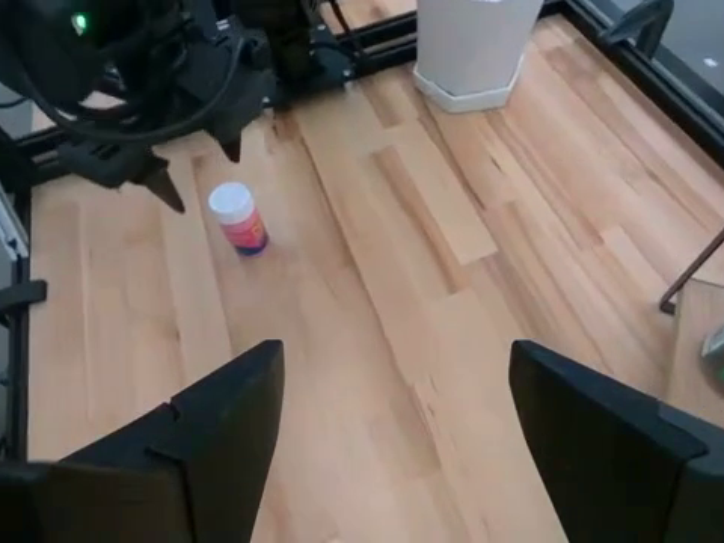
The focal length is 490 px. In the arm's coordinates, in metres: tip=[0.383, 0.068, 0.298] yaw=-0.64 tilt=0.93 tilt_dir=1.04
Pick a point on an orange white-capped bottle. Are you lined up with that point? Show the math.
Orange white-capped bottle: at (231, 196)
Spot straight below the gripper: (426, 518)
Error right in the picture ≈ -0.158 m
Error up in the picture ≈ 0.261 m
Picture right, in the arm's axes = (cos(yaw), sin(yaw)) = (cos(-0.64), sin(-0.64)) = (0.802, -0.597)
Picture up, in the arm's axes = (-sin(yaw), cos(yaw)) = (0.597, 0.802)
Move = error right × picture right + error up × picture up = -0.158 × (0.802, -0.597) + 0.261 × (0.597, 0.802) = (0.029, 0.304) m
Goal = tip + move = (0.383, 0.068) + (0.029, 0.304) = (0.412, 0.372) m
Distance to move = √(0.029² + 0.304²) = 0.305 m
Lined up (within 0.02 m)? 0.305 ≥ 0.02, so no
